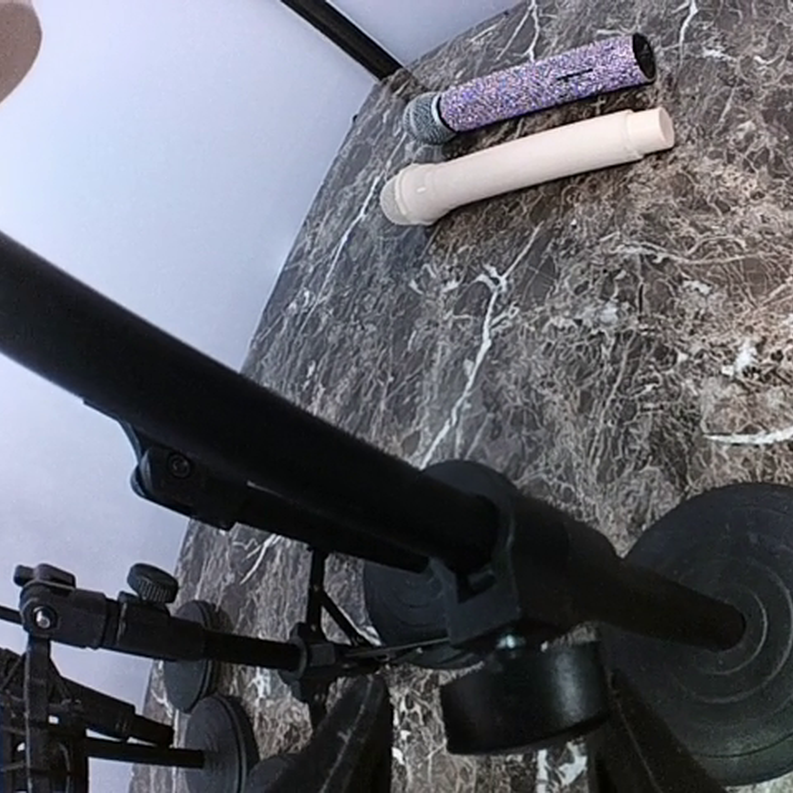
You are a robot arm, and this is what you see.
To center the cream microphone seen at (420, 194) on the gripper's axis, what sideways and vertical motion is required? left 45 millimetres, then up 63 millimetres
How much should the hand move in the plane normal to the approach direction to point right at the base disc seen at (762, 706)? right 96 millimetres, then down 73 millimetres
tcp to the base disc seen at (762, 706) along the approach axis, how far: 39 millimetres
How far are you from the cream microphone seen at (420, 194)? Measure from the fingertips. 369 millimetres
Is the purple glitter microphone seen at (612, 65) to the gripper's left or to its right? right
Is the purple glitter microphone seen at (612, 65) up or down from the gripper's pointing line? up
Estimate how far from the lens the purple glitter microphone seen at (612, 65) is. 322 millimetres
